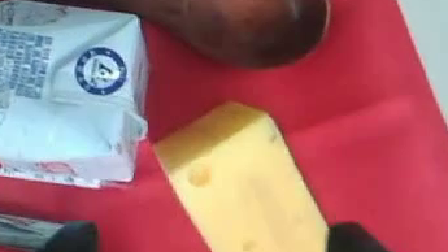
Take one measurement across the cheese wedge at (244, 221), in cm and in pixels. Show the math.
Actual size ≈ 3.5 cm
Endpoints: (206, 244), (306, 185)
Apparent size = √((306 - 206)² + (244 - 185)²) = 116 px
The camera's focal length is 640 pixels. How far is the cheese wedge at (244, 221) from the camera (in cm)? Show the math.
Distance from the camera = focal length × actual size / apparent size = 640 × 3.5 / 116 = 19.3 cm
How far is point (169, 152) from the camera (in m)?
0.192
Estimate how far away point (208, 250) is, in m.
0.208
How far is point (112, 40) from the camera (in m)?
0.179
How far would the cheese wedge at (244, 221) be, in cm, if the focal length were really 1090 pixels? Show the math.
Distance from the camera = focal length × actual size / apparent size = 1090 × 3.5 / 116 = 32.9 cm
